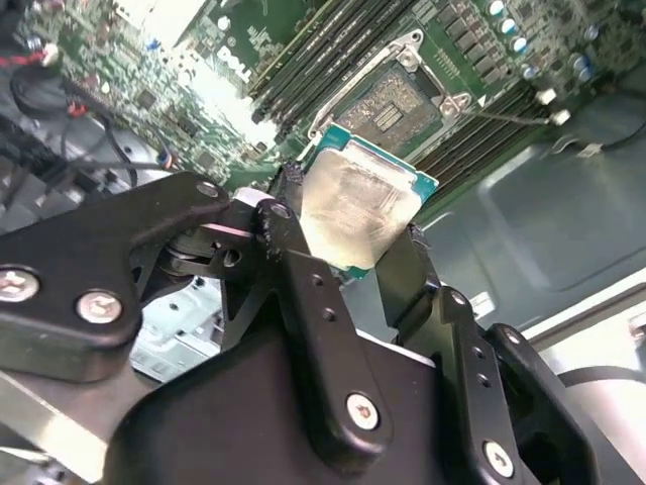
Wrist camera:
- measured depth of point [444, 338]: 9.8 cm.
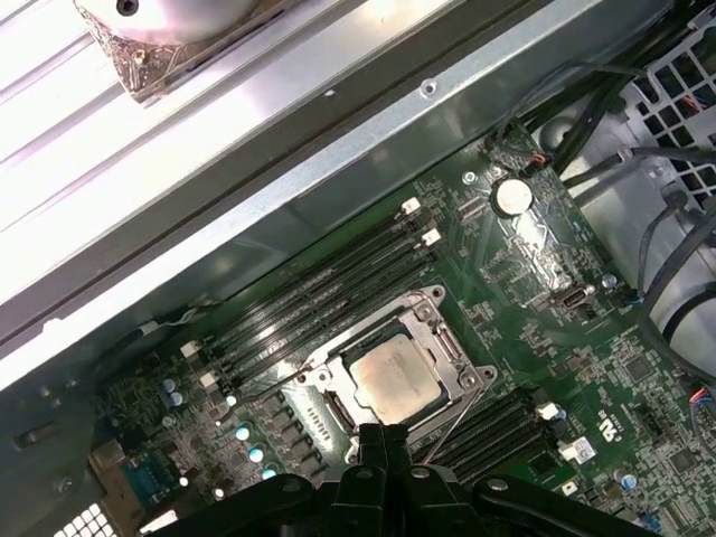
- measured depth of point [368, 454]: 13.3 cm.
